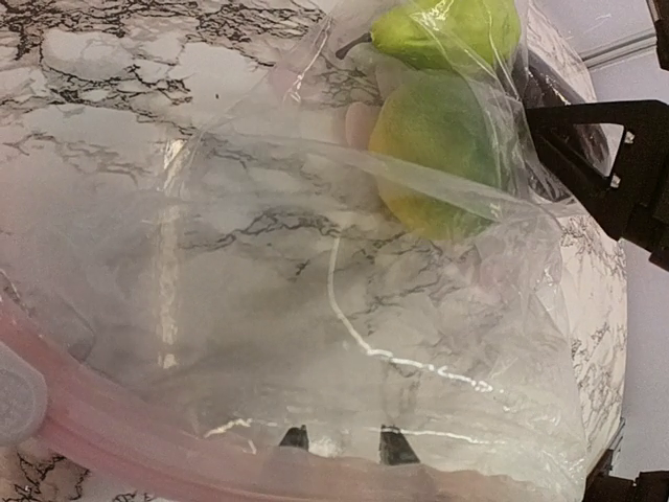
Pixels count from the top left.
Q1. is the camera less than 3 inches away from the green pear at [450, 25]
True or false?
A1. false

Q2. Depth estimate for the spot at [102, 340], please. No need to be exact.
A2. 4 inches

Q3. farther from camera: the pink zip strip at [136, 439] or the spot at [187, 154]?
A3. the spot at [187, 154]

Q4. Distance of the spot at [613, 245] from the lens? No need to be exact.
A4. 17 inches

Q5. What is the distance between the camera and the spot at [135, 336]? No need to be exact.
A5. 4 inches

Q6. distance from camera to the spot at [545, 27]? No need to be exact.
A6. 15 inches

